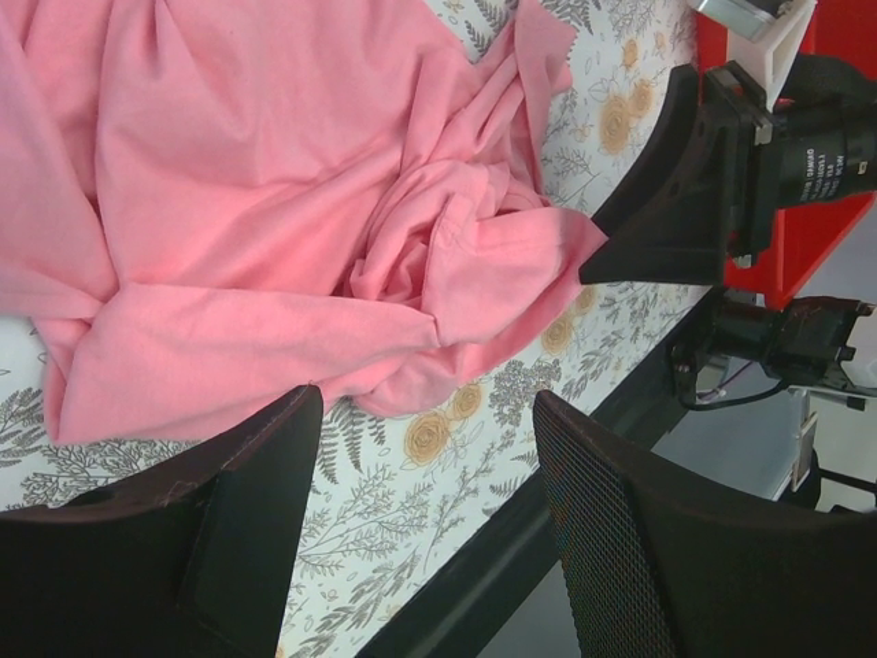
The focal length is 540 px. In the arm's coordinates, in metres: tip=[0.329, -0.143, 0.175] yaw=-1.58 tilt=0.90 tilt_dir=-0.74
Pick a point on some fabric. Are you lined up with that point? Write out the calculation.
Fabric: pixel (261, 202)
Going straight down, the gripper lands at: (262, 325)
Gap right in the picture ≈ 0.022 m
Gap up in the picture ≈ 0.052 m
Picture right, in the arm's axes = (cos(yaw), sin(yaw)) = (cos(-1.58), sin(-1.58)) = (-0.009, -1.000)
Picture up, in the arm's axes = (-sin(yaw), cos(yaw)) = (1.000, -0.009)
Move = gap right * picture right + gap up * picture up = 0.022 * (-0.009, -1.000) + 0.052 * (1.000, -0.009) = (0.052, -0.022) m
Goal = tip + move = (0.329, -0.143) + (0.052, -0.022) = (0.381, -0.165) m
Distance to move = sqrt(0.052^2 + (-0.022)^2) = 0.056 m
Lined up (within 0.02 m)? 0.056 >= 0.02, so no
